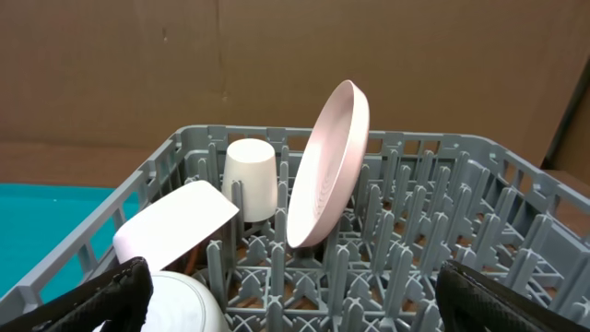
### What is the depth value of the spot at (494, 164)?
44.2 cm

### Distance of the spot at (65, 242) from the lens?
22.4 cm

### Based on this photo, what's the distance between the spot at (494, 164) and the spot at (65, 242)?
52.4 cm

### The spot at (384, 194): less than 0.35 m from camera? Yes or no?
No

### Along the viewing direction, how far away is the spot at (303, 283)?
28.9 cm

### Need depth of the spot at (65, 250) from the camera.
21.8 cm

